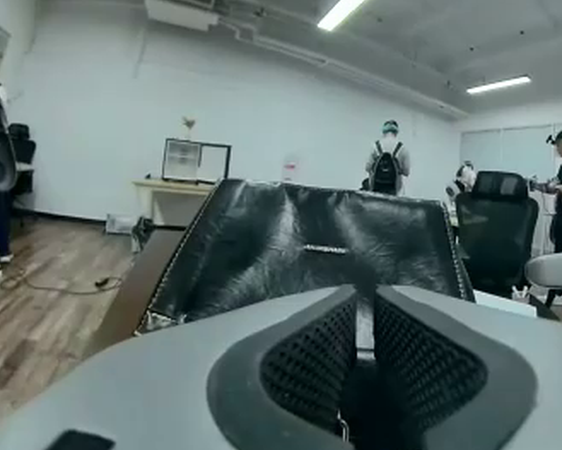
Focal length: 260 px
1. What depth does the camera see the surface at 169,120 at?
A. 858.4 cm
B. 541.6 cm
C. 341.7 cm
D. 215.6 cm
C. 341.7 cm
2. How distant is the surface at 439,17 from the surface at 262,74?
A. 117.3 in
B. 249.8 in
A. 117.3 in
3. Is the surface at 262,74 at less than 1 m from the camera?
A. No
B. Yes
A. No
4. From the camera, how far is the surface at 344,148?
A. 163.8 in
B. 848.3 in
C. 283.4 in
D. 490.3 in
A. 163.8 in
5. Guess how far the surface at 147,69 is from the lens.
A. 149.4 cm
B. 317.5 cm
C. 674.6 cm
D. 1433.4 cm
B. 317.5 cm
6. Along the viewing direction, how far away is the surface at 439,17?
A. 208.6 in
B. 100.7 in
B. 100.7 in
